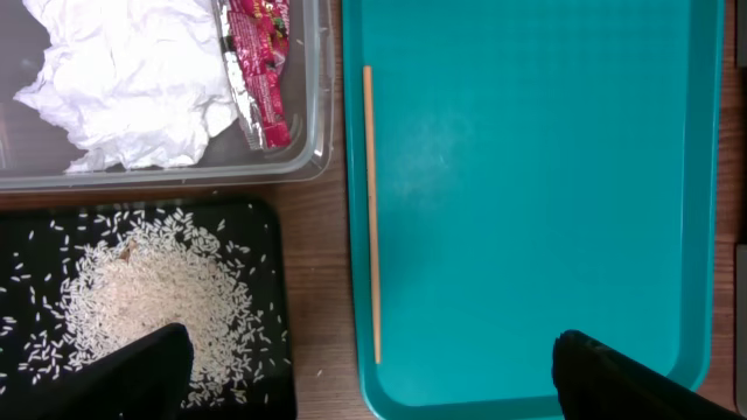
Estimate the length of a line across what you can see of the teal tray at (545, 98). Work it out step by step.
Real size ≈ 30.4 cm
Opposite edges: (349, 210), (713, 210)
Size in pixels = 713 - 349 = 364 px
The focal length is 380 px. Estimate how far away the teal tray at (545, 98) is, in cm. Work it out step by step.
Distance from the camera = focal length · real size / size in pixels = 380 · 30.4 / 364 = 31.7 cm
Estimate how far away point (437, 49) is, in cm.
30.2
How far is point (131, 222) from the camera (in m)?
0.295
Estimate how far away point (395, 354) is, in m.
0.319
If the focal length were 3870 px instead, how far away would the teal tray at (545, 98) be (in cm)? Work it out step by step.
Distance from the camera = focal length · real size / size in pixels = 3870 · 30.4 / 364 = 323.2 cm
